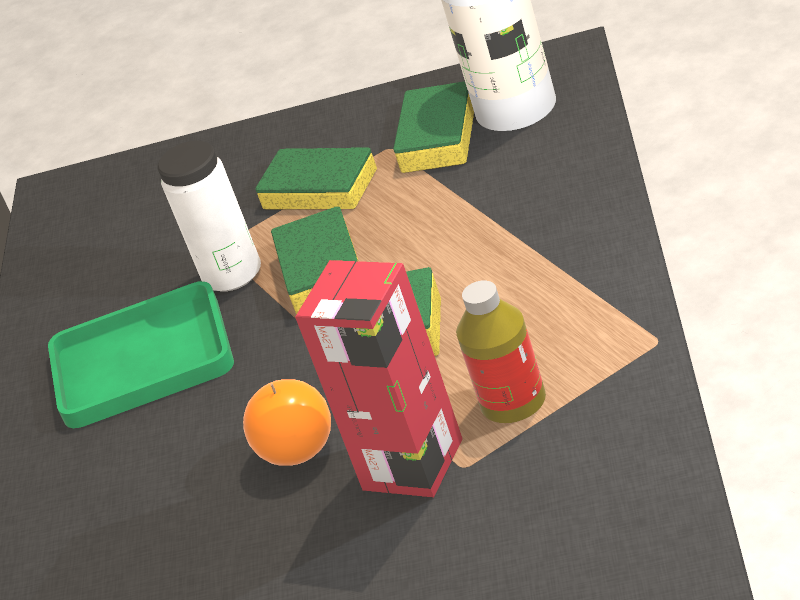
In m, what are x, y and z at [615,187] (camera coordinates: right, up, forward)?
(0.213, 0.111, 1.998)

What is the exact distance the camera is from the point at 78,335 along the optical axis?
2029 millimetres

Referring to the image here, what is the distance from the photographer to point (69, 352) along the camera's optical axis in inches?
79.67

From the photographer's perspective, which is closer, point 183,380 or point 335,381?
point 335,381

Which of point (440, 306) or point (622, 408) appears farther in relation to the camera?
point (440, 306)

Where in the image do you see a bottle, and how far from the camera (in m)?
(499, 356), 1.725 m

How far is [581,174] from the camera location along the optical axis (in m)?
2.030

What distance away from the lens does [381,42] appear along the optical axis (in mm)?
3559

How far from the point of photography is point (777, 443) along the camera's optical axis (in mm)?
2538

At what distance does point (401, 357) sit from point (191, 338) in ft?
1.278

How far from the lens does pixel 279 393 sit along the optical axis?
1.773m

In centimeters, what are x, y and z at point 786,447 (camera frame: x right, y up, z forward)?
(48.3, -18.4, 252.9)

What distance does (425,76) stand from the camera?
225.3cm

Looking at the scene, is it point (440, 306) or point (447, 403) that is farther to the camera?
point (440, 306)

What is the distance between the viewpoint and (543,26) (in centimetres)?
345.6

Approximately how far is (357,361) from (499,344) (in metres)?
0.141

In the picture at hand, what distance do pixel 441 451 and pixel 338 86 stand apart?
5.986 feet

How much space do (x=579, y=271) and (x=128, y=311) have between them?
1.501ft
